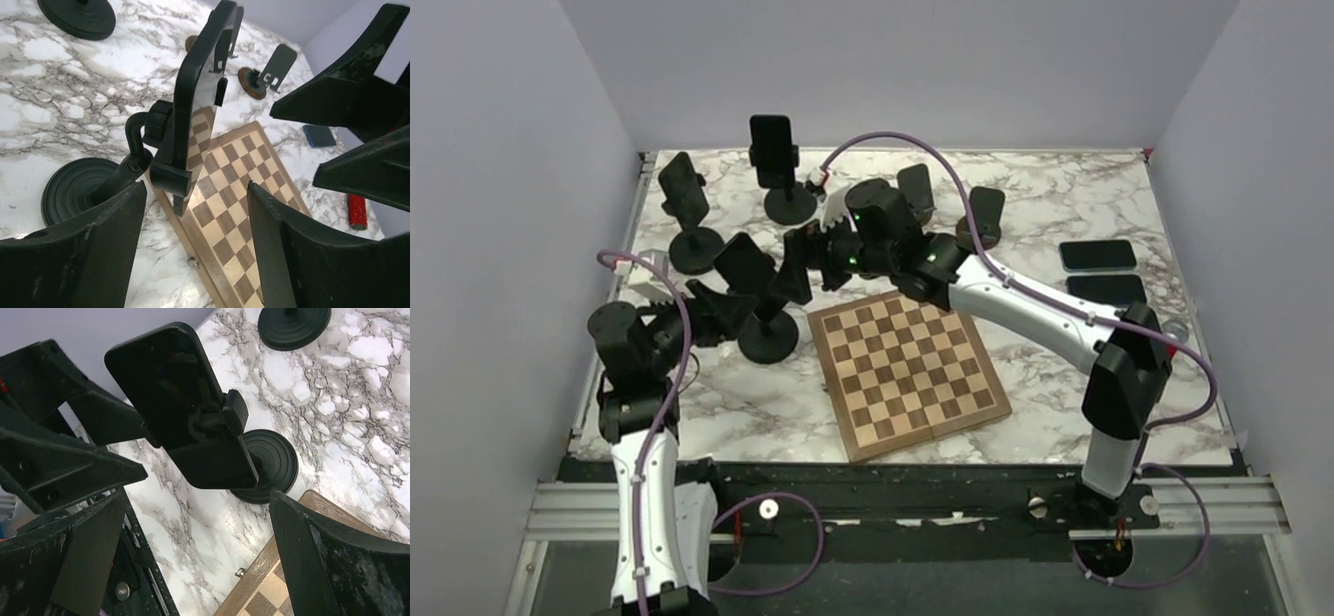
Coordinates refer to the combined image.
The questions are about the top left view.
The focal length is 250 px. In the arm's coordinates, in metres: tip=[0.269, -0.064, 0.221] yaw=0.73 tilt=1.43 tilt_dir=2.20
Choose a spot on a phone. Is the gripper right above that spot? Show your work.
Phone: pixel (200, 77)
Going straight down, the gripper lands at: (178, 199)
Gap right in the picture ≈ -0.038 m (measured parallel to the ground, though from here the point appears right of the landing spot)
Gap up in the picture ≈ 0.015 m
Picture right, in the arm's axes = (cos(yaw), sin(yaw)) = (cos(0.73), sin(0.73)) = (0.745, 0.667)
Picture up, in the arm's axes = (-sin(yaw), cos(yaw)) = (-0.667, 0.745)
Move = gap right * picture right + gap up * picture up = -0.038 * (0.745, 0.667) + 0.015 * (-0.667, 0.745) = (-0.038, -0.014) m
New position = tip + move = (0.269, -0.064) + (-0.038, -0.014) = (0.231, -0.078) m
Length of the move = sqrt((-0.038)^2 + (-0.014)^2) = 0.040 m
Lined up (within 0.02 m)? 0.040 >= 0.02, so no
